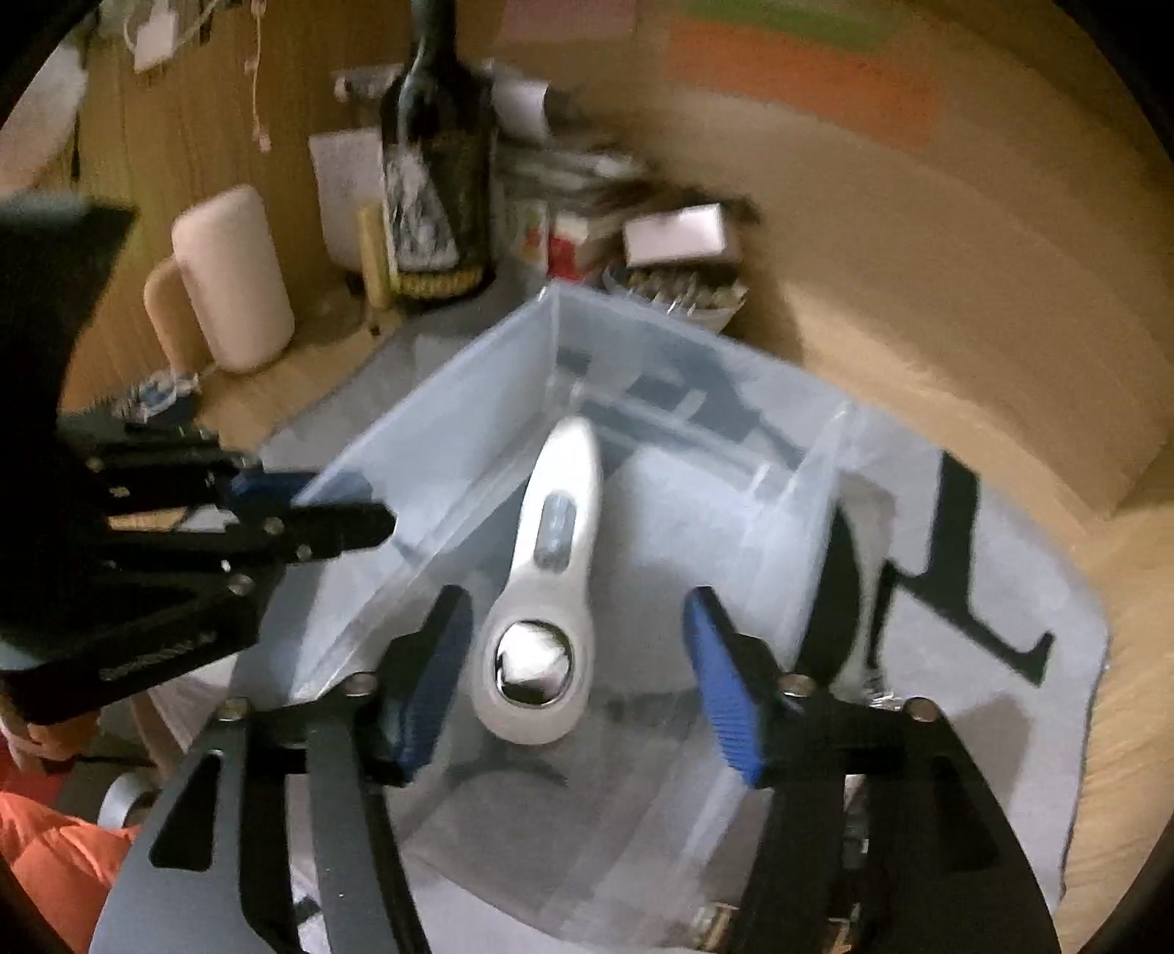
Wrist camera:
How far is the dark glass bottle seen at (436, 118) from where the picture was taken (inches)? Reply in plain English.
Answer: 8 inches.
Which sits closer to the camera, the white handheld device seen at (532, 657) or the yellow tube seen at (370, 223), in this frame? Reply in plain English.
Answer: The white handheld device sits closer.
